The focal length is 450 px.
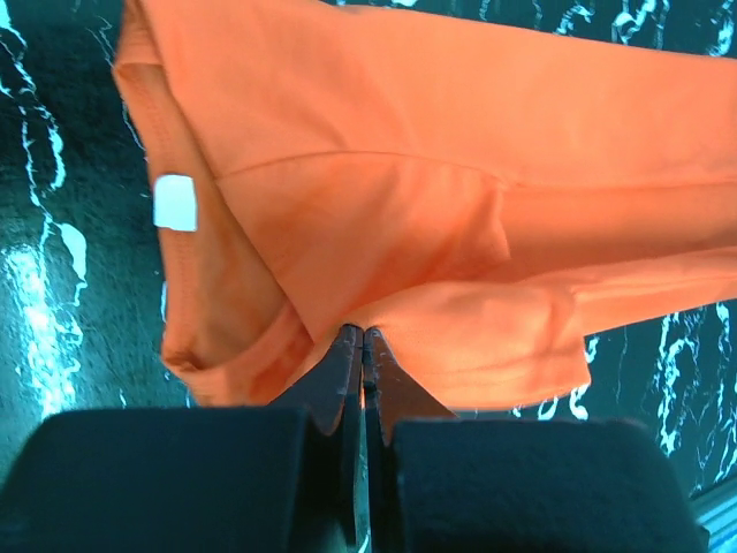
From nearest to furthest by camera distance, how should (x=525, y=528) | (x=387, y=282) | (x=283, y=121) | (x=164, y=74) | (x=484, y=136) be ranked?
1. (x=525, y=528)
2. (x=164, y=74)
3. (x=283, y=121)
4. (x=387, y=282)
5. (x=484, y=136)

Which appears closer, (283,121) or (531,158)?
(283,121)

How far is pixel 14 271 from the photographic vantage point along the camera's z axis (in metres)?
0.20

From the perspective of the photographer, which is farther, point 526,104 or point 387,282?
point 526,104

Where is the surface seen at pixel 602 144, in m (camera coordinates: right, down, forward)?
(0.176, -0.103, 0.337)

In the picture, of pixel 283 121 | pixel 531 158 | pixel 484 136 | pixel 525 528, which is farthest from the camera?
pixel 531 158

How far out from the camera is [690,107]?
37.6cm

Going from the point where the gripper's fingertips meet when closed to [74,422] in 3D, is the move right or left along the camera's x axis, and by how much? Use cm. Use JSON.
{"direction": "left", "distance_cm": 2.0}

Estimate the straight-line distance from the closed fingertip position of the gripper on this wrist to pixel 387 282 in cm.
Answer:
11.7

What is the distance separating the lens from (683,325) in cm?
45.3

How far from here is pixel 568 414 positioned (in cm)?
40.0

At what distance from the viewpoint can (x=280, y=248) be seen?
24.2 cm

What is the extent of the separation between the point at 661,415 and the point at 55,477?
0.56m

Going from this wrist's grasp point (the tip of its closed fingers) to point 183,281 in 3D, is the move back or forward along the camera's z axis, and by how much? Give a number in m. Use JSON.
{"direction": "forward", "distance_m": 0.075}

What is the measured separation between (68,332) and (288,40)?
0.18m

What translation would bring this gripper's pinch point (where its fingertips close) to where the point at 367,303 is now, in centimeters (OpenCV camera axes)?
(0.1, -0.7, 9.8)

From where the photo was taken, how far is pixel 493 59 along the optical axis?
0.919 feet

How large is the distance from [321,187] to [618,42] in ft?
0.88

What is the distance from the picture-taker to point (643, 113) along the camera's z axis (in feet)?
1.16

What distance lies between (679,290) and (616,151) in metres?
0.12

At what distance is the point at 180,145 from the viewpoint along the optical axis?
0.21 metres

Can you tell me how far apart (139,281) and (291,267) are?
0.08 metres

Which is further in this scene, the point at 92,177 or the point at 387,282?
the point at 387,282

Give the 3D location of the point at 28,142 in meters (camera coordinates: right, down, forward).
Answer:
(-0.151, -0.061, 0.196)

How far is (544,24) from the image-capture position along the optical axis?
0.991 feet

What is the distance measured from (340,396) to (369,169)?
7.39 inches

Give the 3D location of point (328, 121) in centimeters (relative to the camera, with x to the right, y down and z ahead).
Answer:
(-2.2, -8.5, 24.0)
